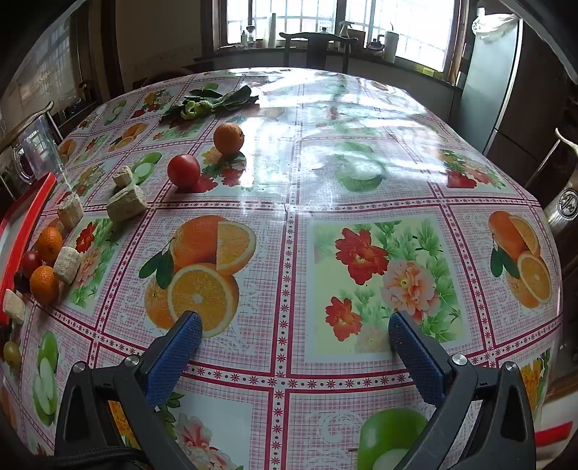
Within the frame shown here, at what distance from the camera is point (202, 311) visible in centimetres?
11.7

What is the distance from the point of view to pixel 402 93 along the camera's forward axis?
366 mm

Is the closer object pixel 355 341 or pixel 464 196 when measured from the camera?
pixel 355 341

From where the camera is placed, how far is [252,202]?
0.562ft

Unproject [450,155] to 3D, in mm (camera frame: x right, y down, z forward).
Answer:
(183, -109, 197)

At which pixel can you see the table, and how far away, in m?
(289,231), 0.154 m

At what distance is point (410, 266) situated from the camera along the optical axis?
12.8 centimetres

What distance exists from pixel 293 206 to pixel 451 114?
1703 mm

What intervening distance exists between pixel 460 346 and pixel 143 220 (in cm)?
24.8

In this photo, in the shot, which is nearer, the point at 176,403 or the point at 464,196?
the point at 176,403

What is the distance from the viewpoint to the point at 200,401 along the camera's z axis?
3.39 inches

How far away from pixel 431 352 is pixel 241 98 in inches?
15.12

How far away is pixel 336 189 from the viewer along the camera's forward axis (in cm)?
17.8

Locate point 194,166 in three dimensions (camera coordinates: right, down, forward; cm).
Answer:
(-8.9, -7.3, 17.5)

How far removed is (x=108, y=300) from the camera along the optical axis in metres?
0.112

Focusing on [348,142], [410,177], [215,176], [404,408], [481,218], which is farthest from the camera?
[348,142]

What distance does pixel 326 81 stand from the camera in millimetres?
349

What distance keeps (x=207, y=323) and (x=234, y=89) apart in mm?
418
